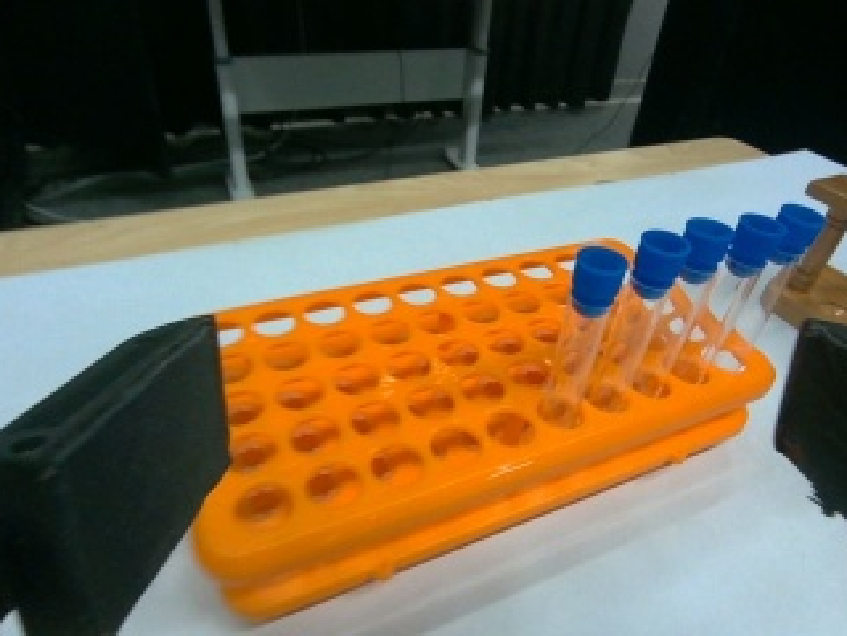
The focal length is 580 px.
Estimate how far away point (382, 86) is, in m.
1.71
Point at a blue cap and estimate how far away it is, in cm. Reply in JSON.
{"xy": [602, 263], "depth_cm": 17.8}
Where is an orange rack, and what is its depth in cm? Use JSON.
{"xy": [398, 454], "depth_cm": 20.3}
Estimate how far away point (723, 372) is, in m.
0.25
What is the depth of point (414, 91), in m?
1.76
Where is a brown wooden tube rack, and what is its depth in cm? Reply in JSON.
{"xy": [824, 295], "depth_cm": 36.5}
